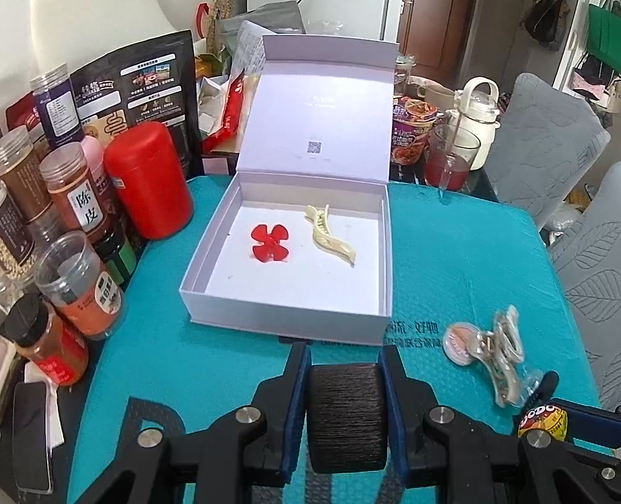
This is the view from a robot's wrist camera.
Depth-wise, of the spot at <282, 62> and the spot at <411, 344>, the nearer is the spot at <411, 344>.
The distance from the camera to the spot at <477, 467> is 5 cm.
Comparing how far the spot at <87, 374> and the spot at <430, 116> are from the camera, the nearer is the spot at <87, 374>.
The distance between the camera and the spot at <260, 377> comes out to 32 cm.
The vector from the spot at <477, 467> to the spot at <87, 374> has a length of 41 cm.
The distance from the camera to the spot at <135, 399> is 29 cm.
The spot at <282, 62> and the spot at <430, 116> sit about 29 cm from each other.
